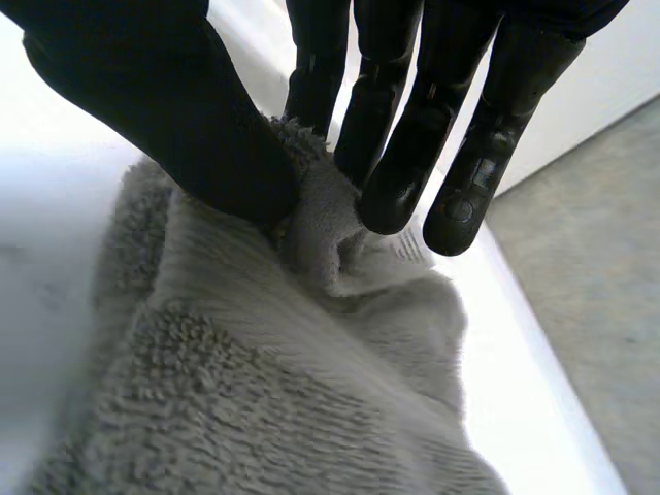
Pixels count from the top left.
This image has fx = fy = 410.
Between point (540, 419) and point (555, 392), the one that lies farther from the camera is point (555, 392).
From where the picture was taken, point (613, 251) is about 0.644 m away.
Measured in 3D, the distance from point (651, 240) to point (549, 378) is 0.292 m.
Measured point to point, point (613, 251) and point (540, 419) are 0.385 m apart.
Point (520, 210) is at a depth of 0.795 m.
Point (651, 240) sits 0.612 m from the camera.
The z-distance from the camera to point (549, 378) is 0.514 m.
